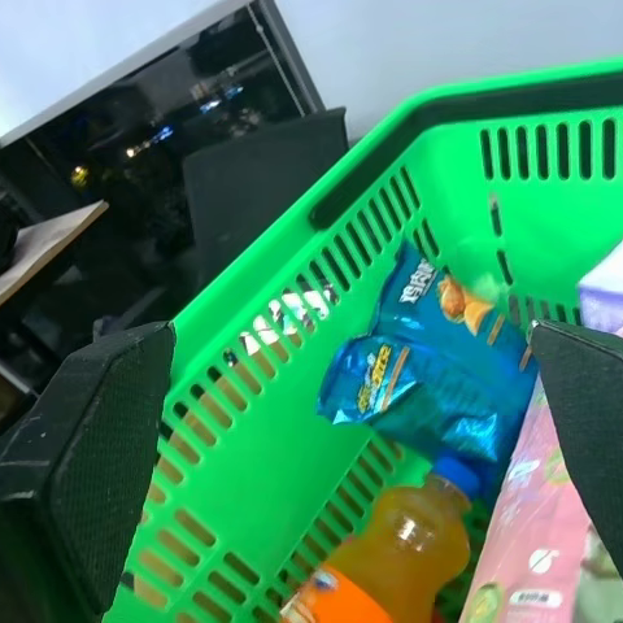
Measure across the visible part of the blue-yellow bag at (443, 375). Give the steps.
Actual span: about 10.2 cm
Edge pixels: (405, 444), (484, 302)
Span in pixels = sqrt((484 - 405)^2 + (444 - 302)^2) = 162 px
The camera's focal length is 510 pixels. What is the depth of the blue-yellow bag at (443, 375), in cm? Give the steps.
Depth = focal length * actual span / span in pixels = 510 * 10.2 / 162 = 32.1 cm
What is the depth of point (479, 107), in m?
0.310
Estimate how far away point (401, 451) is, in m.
0.370
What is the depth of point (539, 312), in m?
0.370
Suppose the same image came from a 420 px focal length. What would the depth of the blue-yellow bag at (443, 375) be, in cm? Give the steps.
Depth = focal length * actual span / span in pixels = 420 * 10.2 / 162 = 26.4 cm
